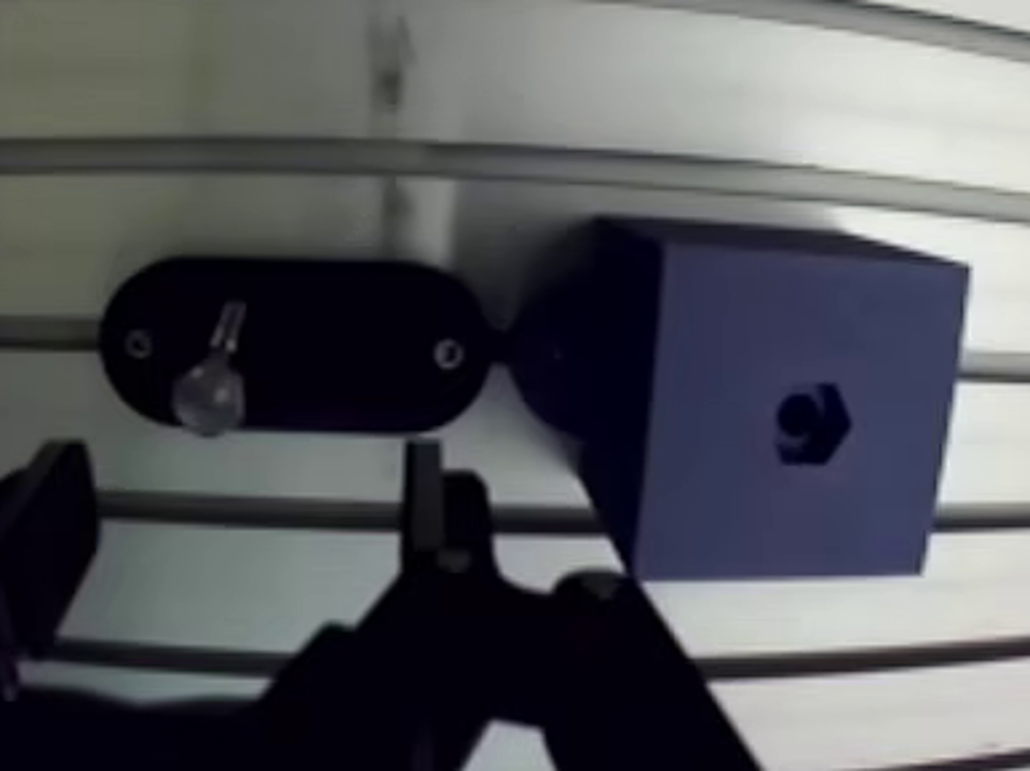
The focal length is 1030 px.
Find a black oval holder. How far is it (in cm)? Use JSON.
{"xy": [367, 352], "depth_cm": 26.6}
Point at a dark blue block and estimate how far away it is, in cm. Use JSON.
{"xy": [779, 333], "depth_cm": 20.7}
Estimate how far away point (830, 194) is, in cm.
27.5
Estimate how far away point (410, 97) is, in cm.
26.2
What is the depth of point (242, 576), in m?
0.292
